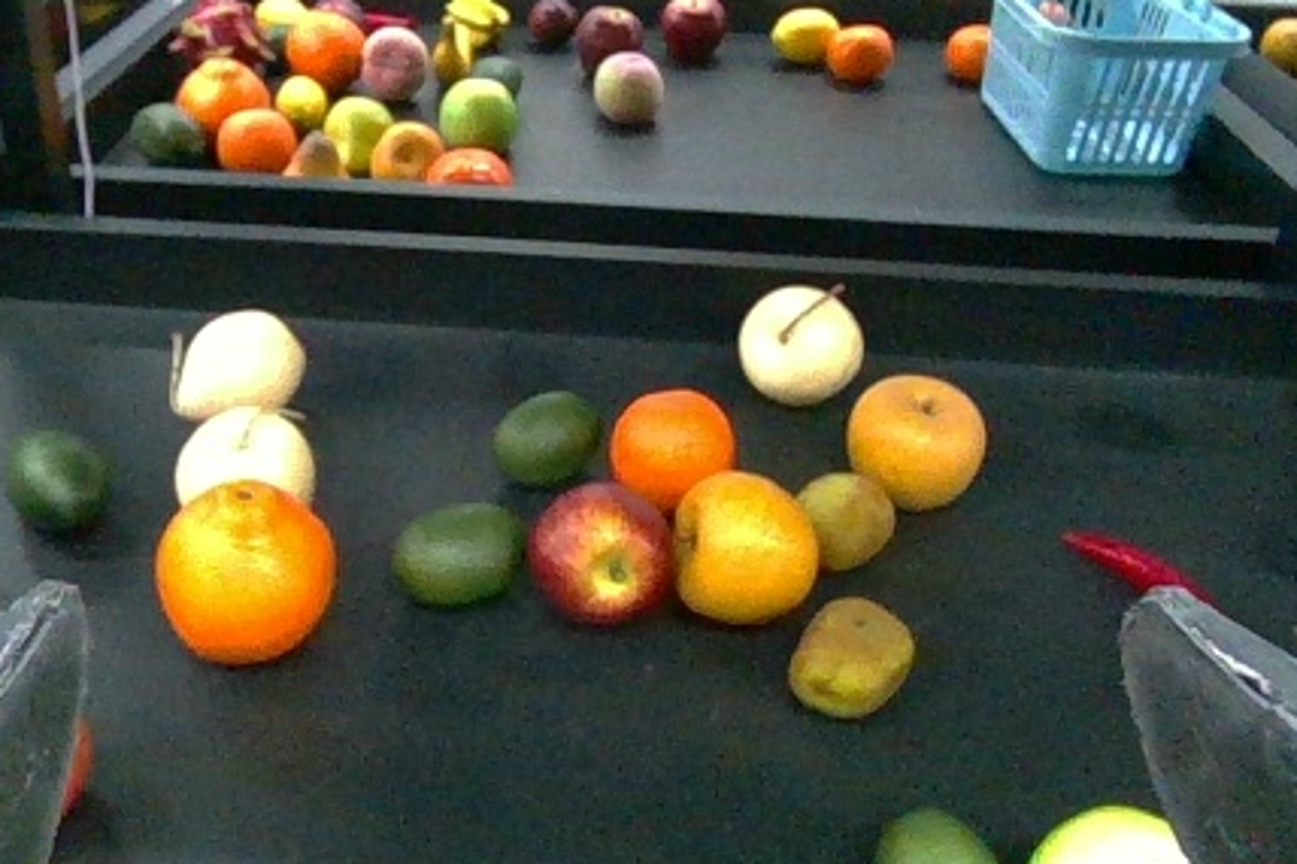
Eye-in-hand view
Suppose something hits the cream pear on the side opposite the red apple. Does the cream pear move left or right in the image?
left
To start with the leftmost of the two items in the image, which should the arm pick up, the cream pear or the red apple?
the red apple
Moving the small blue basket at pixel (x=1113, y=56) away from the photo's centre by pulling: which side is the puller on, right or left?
right
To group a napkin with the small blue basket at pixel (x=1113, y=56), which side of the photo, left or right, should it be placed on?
right
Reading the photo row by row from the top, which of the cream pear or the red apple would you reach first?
the cream pear
